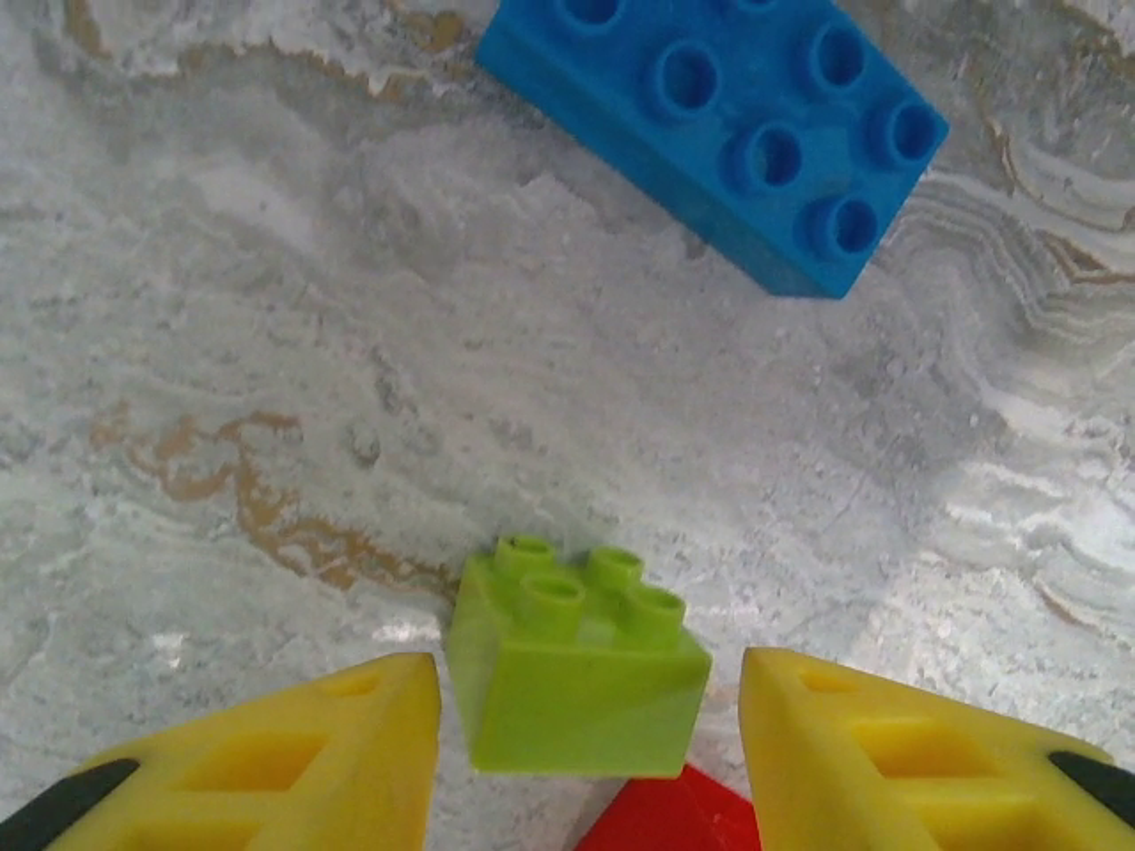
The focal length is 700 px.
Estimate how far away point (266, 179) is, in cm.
9.8
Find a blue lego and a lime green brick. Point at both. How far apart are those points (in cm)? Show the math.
Blue lego: at (758, 116), depth ≈ 9.4 cm
Lime green brick: at (577, 665), depth ≈ 9.3 cm
Difference across the image ≈ 7.8 cm
Depth difference = 9.4 - 9.3 = 0.1 cm
Straight-line distance = √(difference across the image² + depth difference²) = √(7.8² + 0.1²) = 7.8 cm
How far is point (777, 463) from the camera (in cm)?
13.2
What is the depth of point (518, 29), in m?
0.085
